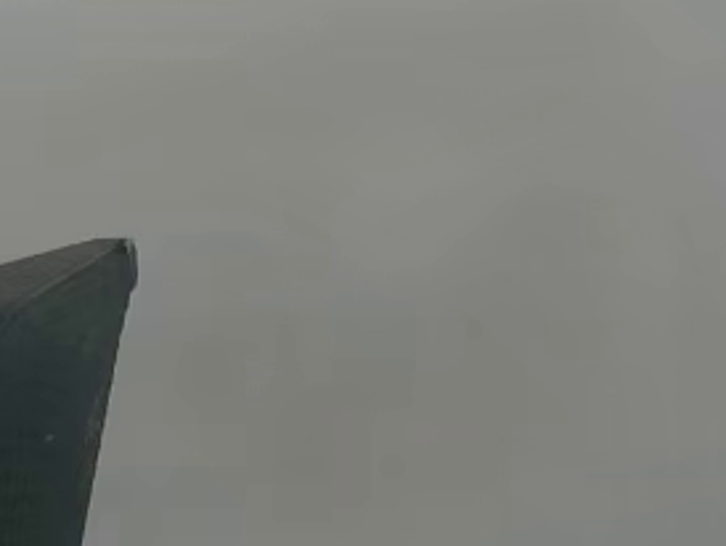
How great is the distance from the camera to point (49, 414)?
7.8 cm

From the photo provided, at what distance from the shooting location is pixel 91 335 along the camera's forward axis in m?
0.090

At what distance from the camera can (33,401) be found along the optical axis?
7.6 centimetres

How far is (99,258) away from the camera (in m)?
0.092
